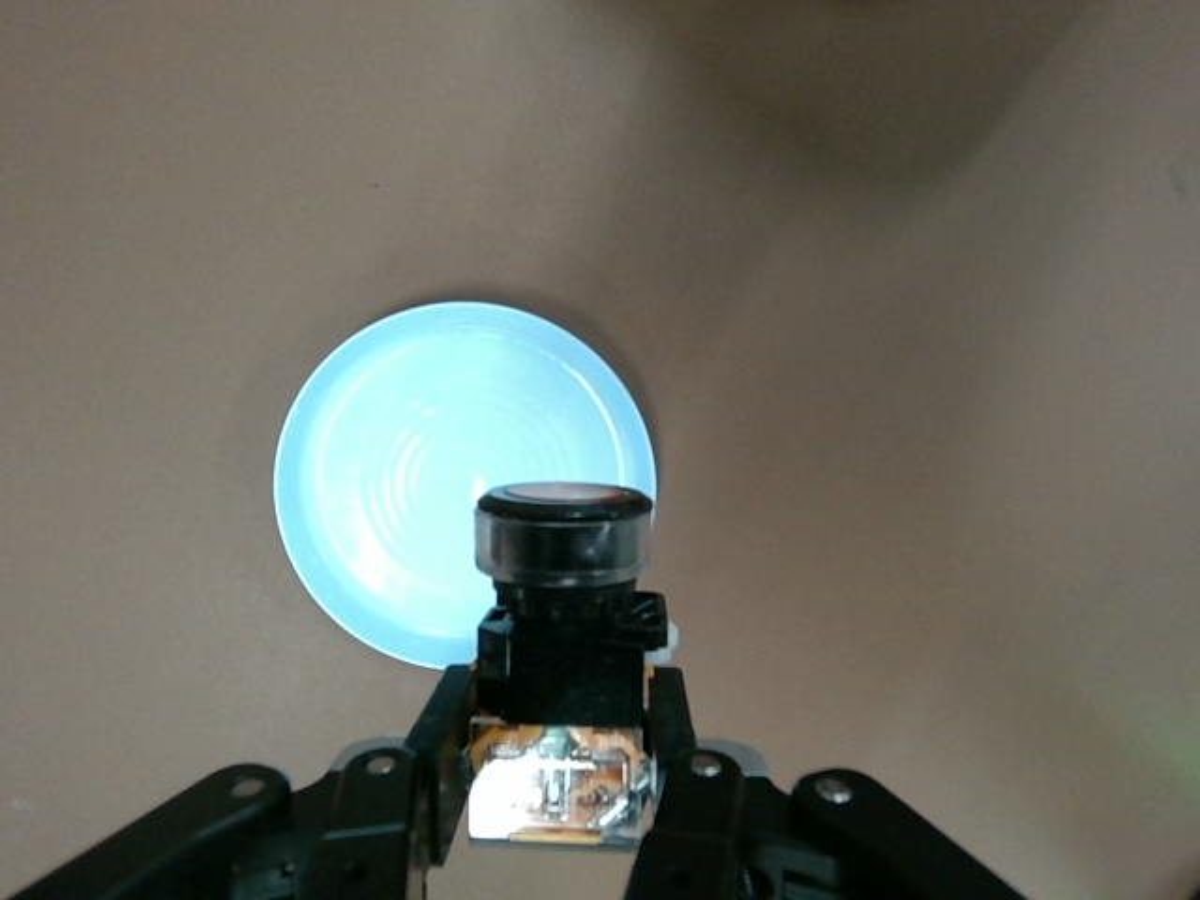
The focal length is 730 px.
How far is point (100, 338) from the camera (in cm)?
34.2
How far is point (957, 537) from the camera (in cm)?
41.2
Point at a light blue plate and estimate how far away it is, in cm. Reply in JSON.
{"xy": [452, 402], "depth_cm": 36.0}
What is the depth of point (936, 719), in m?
0.432
